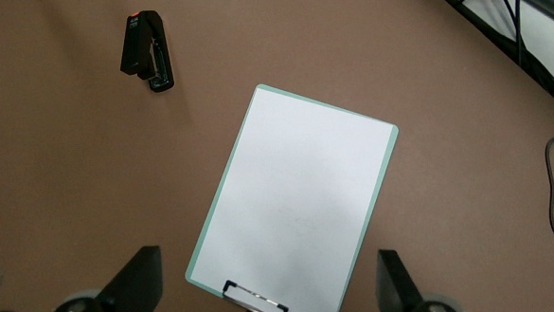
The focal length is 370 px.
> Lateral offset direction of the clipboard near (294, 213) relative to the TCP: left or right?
Going by the photo, right.
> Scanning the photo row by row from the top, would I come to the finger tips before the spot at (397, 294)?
Yes.
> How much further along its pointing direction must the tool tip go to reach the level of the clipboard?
340 mm in the pointing direction.
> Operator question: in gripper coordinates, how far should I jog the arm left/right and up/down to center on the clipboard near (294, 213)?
You'd move 11 mm to the right and 106 mm down.
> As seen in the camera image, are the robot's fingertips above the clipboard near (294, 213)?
No.
